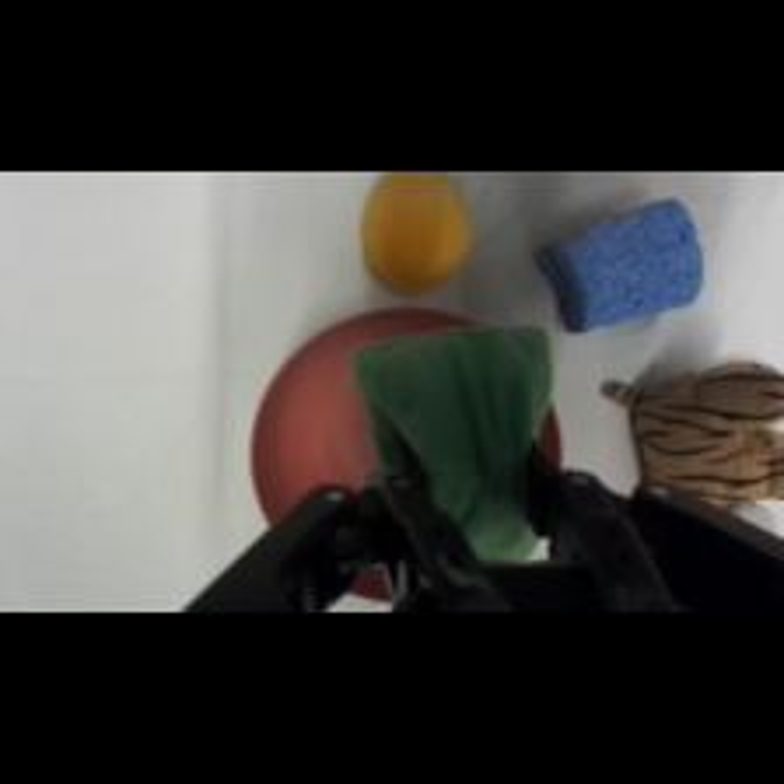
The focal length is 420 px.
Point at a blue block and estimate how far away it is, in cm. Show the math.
Pixel: (621, 264)
Edge pixels: (606, 221), (643, 315)
Size in pixels = sqrt((643 - 606)^2 + (315 - 221)^2) = 101 px
Actual size: about 5.7 cm
Depth = focal length * actual size / size in pixels = 420 * 5.7 / 101 = 23.7 cm
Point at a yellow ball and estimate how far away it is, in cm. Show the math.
Pixel: (414, 229)
Edge pixels: (362, 232), (470, 232)
Size in pixels = 470 - 362 = 108 px
Actual size: about 5.9 cm
Depth = focal length * actual size / size in pixels = 420 * 5.9 / 108 = 22.9 cm
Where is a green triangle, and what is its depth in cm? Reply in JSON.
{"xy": [460, 425], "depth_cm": 14.2}
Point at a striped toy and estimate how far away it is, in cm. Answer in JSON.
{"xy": [708, 428], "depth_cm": 24.0}
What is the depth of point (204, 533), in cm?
31.5
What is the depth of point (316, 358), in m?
0.246
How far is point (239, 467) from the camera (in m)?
0.305
